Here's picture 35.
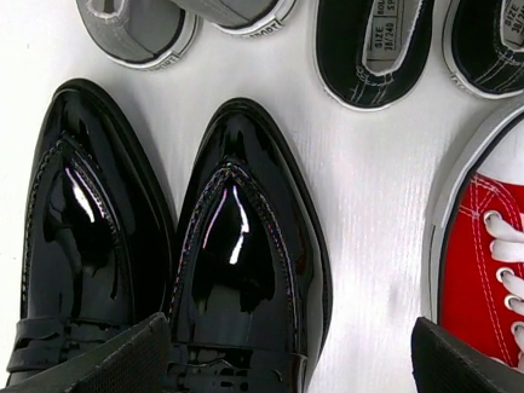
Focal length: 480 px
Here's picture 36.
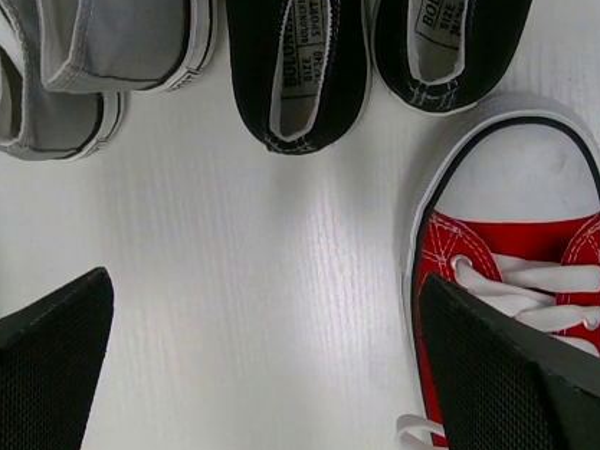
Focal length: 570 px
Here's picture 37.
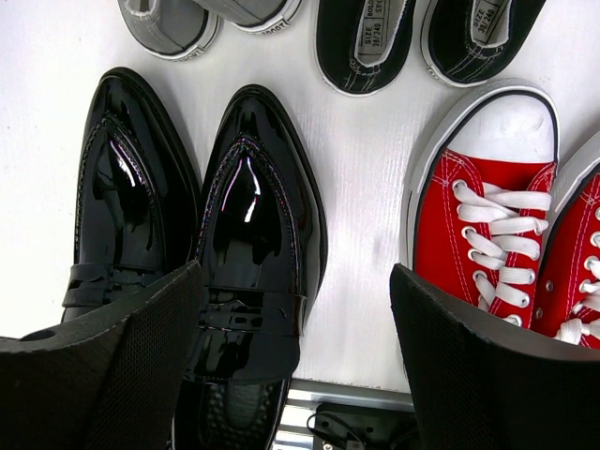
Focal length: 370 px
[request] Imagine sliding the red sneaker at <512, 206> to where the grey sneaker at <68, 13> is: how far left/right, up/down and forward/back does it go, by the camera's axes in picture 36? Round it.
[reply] left: 0.19 m, then up: 0.08 m, then forward: 0.00 m
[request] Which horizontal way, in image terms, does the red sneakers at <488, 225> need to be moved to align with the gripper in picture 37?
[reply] left
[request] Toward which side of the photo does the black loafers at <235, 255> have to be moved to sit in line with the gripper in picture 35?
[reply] right
